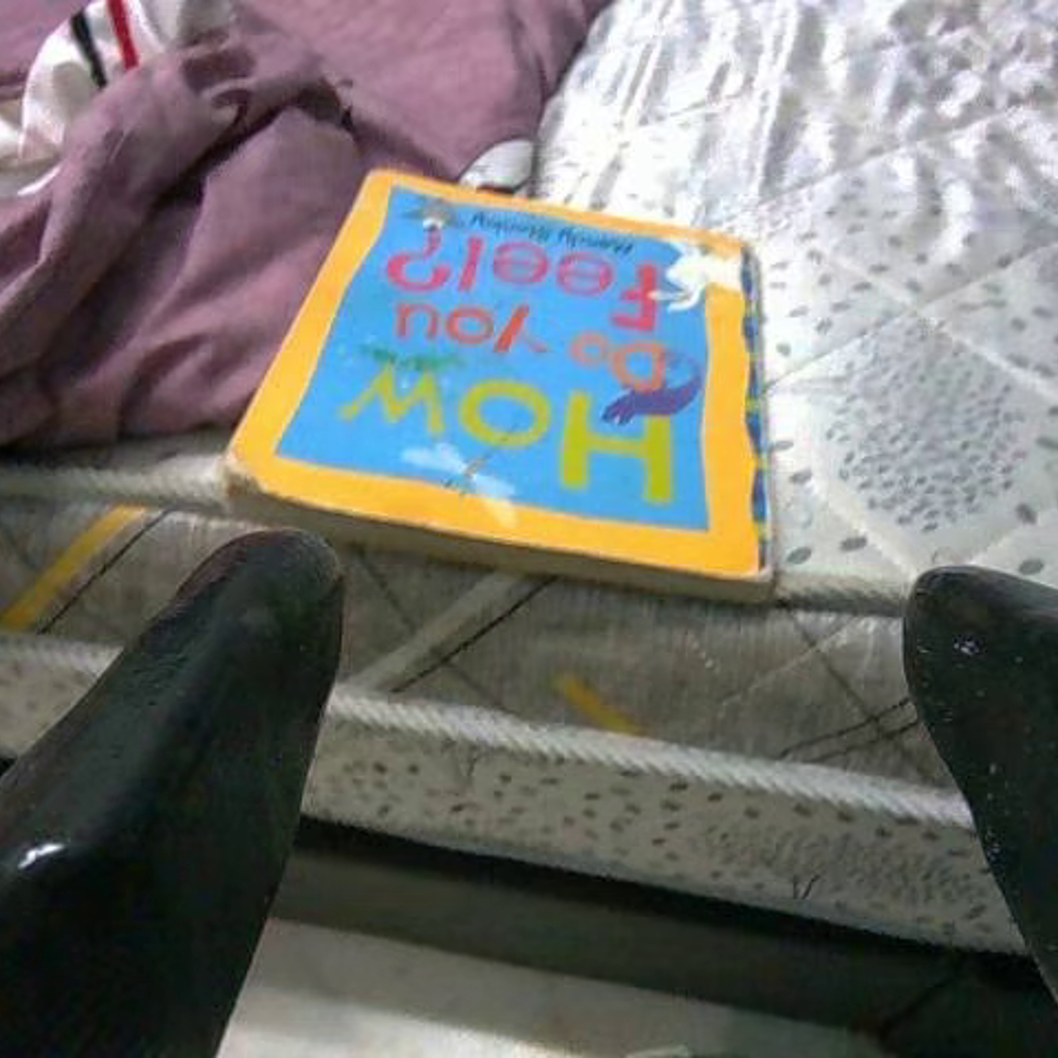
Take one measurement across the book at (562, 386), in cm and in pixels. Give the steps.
Real size ≈ 16.6 cm
Edges: (287, 335), (763, 424)
Size in pixels = √((763 - 287)² + (424 - 335)²) = 484 px
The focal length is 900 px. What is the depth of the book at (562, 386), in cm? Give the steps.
Depth = focal length · real size / size in pixels = 900 · 16.6 / 484 = 30.9 cm
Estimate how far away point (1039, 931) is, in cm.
7.6
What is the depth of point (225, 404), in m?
0.317
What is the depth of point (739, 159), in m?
0.441
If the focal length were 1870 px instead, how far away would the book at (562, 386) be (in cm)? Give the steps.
Depth = focal length · real size / size in pixels = 1870 · 16.6 / 484 = 64.1 cm
